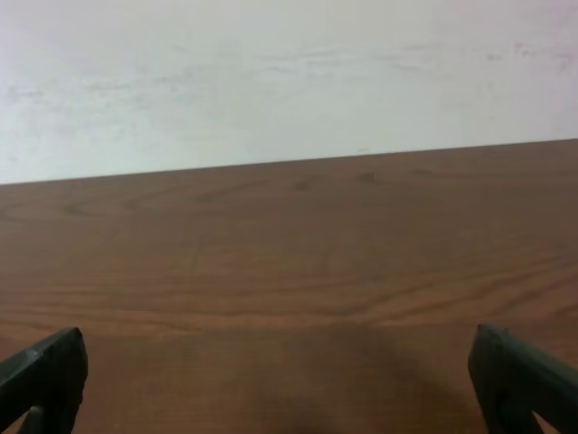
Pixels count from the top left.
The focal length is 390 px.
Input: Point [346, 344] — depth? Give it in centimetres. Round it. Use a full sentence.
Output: The depth of point [346, 344] is 31cm.
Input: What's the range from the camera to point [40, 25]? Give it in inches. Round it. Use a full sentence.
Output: The camera is separated from point [40, 25] by 20in.
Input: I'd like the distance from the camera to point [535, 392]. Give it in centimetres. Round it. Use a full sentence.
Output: The camera is separated from point [535, 392] by 7cm.
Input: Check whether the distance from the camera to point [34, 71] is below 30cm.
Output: no
